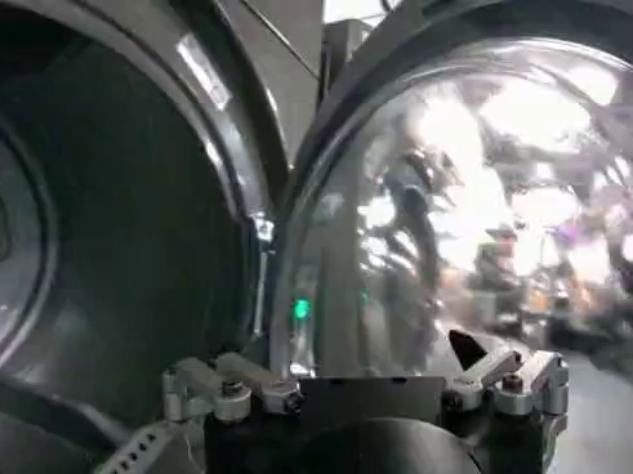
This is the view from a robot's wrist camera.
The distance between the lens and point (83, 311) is 87 cm.
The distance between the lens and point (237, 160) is 50 cm.
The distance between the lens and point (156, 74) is 41 cm.
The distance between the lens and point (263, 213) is 53 cm.
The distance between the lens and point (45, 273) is 92 cm.
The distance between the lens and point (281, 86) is 55 cm.
